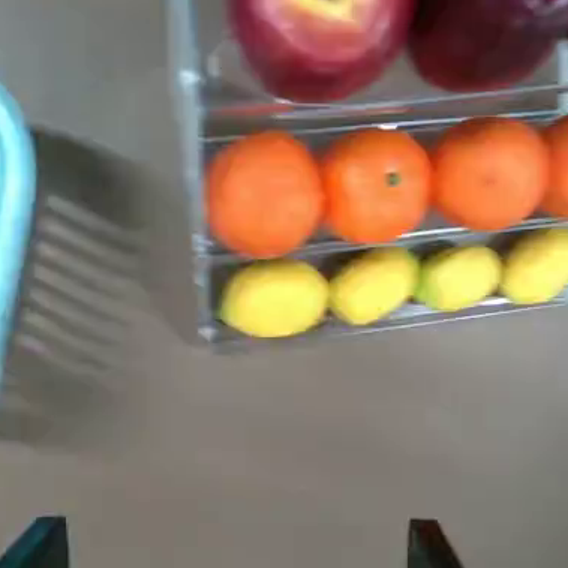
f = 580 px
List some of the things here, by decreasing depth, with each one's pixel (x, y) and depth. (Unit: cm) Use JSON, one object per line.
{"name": "yellow lemon", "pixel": [462, 278], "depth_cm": 47.6}
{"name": "yellow lemon", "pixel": [378, 282], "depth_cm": 46.0}
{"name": "yellow lemon", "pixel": [276, 297], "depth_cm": 44.0}
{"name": "orange fruit", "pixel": [490, 171], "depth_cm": 34.7}
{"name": "orange fruit", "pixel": [378, 182], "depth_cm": 34.4}
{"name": "orange fruit", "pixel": [264, 189], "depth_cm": 32.4}

